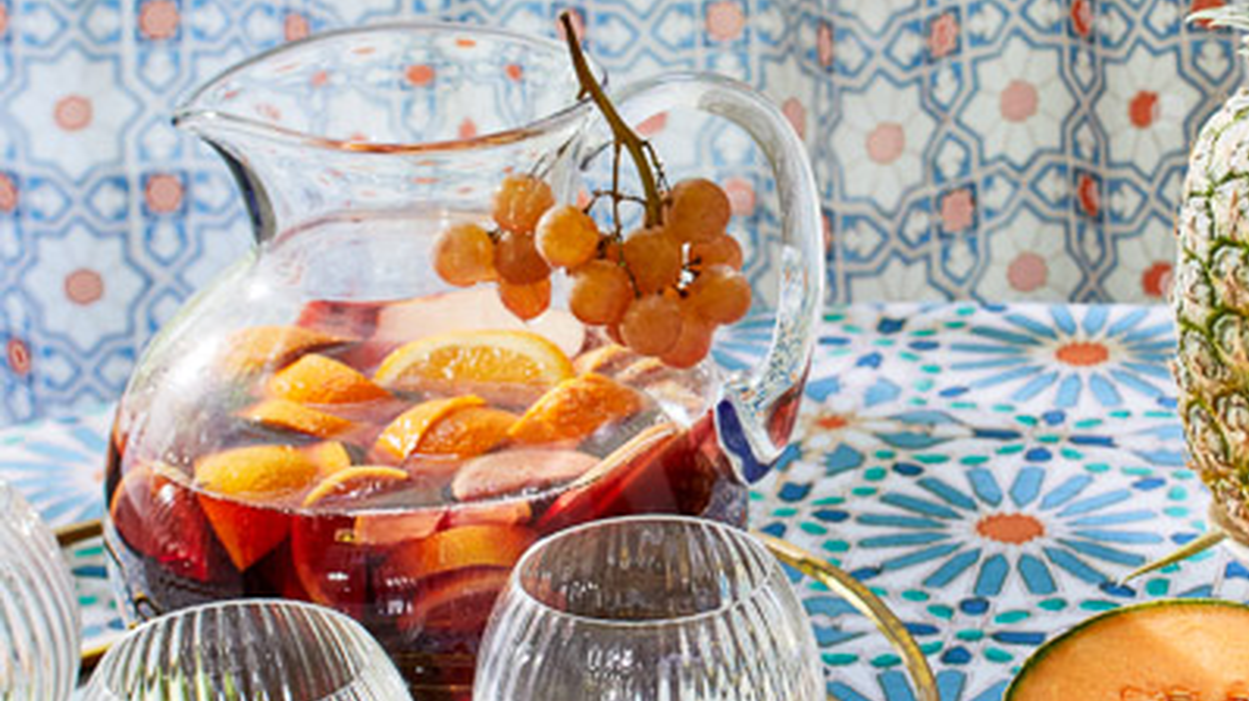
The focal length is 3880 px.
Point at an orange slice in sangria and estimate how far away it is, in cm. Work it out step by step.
Position in the image: (471, 320)
Endpoints: (377, 317), (583, 330)
Apparent size = sqrt((583 - 377)^2 + (330 - 317)^2) = 206 px
Physical size ≈ 6.3 cm
Depth = focal length * physical size / apparent size = 3880 * 6.3 / 206 = 118.7 cm
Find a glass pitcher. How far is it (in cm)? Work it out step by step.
Position in the image: (414, 367)
Endpoints: (158, 611), (671, 73)
Apparent size = sqrt((671 - 158)^2 + (611 - 73)^2) = 743 px
Physical size ≈ 22.1 cm
Depth = focal length * physical size / apparent size = 3880 * 22.1 / 743 = 115.4 cm
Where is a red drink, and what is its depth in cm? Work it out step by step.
Position in the image: (402, 474)
Endpoints: (107, 511), (715, 436)
Apparent size = sqrt((715 - 107)^2 + (511 - 436)^2) = 613 px
Physical size ≈ 17.9 cm
Depth = focal length * physical size / apparent size = 3880 * 17.9 / 613 = 113.3 cm
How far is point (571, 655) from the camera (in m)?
1.035
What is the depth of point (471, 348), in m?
1.154
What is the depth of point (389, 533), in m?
1.106
